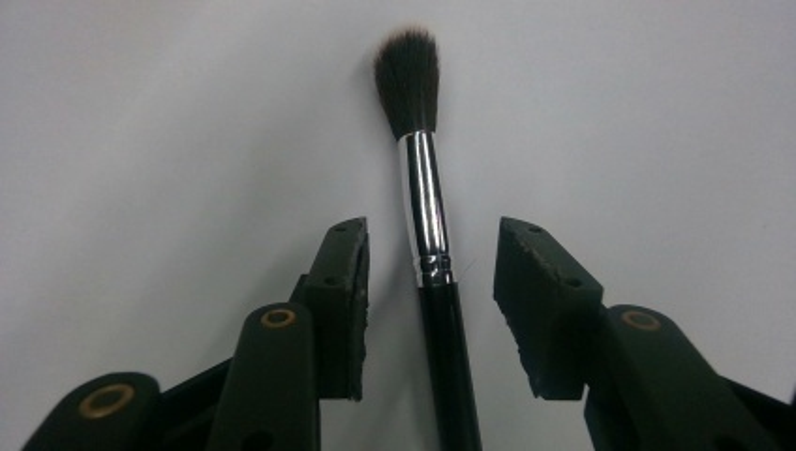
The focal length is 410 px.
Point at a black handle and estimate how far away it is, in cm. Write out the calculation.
Pixel: (445, 344)
Endpoints: (431, 372), (468, 366)
Apparent size = √((468 − 431)² + (372 − 366)²) = 37 px
Physical size ≈ 1.1 cm
Depth = focal length × physical size / apparent size = 410 × 1.1 / 37 = 12.2 cm
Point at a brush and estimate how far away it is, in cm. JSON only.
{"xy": [408, 61], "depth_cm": 12.4}
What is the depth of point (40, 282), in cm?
12.4
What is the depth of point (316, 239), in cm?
12.9
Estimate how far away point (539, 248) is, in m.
0.083
